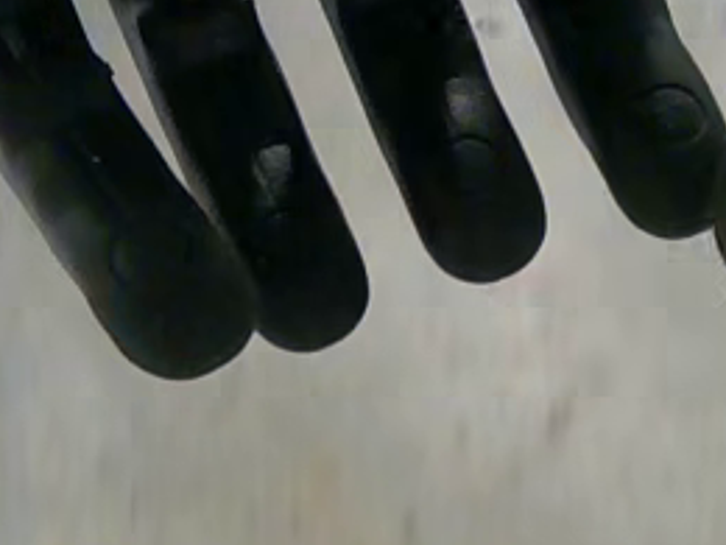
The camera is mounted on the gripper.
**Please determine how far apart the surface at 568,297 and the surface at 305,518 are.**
As the crow flies, the surface at 568,297 to the surface at 305,518 is 20.1 centimetres.

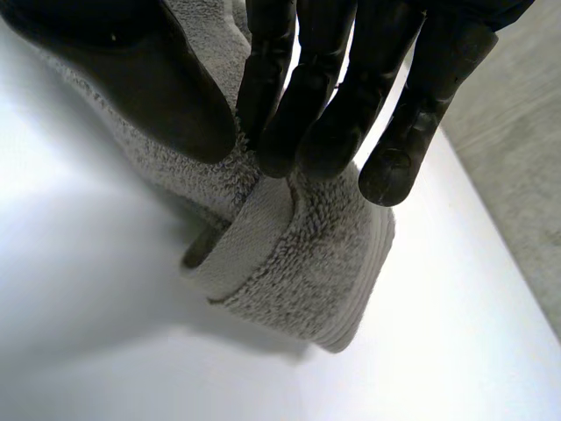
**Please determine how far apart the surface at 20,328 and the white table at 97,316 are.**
As the crow flies, the surface at 20,328 to the white table at 97,316 is 3.4 centimetres.

